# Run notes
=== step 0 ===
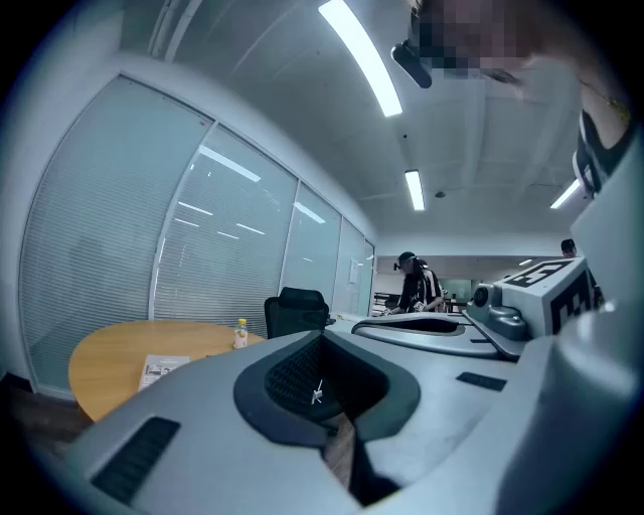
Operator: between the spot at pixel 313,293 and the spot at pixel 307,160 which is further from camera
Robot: the spot at pixel 307,160
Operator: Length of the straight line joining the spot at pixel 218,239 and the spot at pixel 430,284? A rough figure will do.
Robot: 1.8 meters
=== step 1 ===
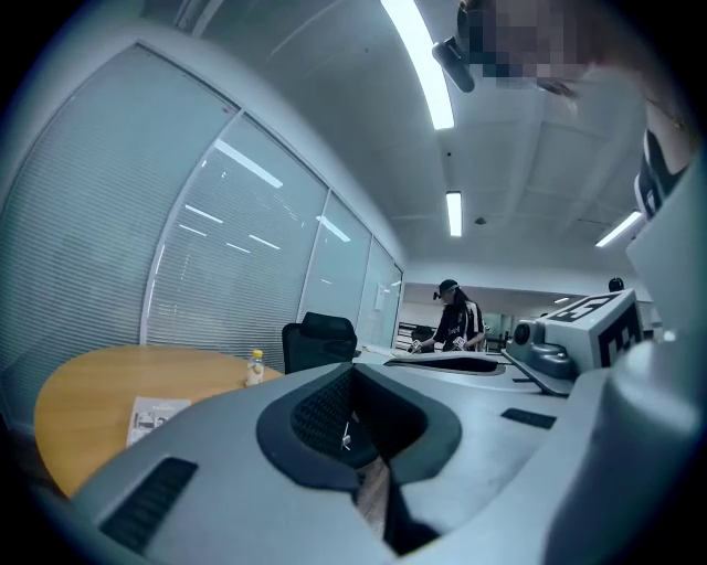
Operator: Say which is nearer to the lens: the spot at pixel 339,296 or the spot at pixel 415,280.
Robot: the spot at pixel 339,296
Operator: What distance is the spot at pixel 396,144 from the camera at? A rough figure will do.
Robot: 2.1 meters
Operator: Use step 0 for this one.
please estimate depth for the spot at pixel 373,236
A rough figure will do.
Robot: 4.1 meters
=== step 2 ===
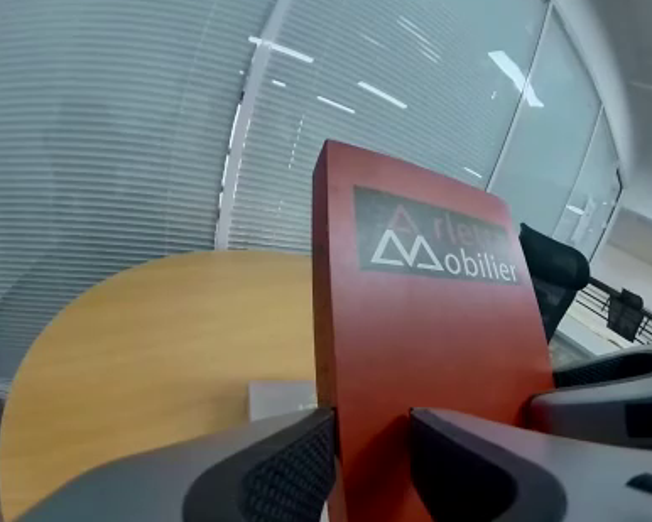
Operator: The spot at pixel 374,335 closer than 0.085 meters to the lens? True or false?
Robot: false
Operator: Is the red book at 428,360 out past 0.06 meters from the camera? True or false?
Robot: true
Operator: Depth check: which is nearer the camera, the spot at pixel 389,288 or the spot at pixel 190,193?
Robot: the spot at pixel 389,288
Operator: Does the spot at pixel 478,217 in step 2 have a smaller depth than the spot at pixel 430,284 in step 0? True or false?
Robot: true
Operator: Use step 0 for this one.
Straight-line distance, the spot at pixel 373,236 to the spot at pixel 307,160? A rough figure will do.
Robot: 2.9 meters
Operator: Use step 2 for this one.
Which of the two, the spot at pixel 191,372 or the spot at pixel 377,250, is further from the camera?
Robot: the spot at pixel 191,372
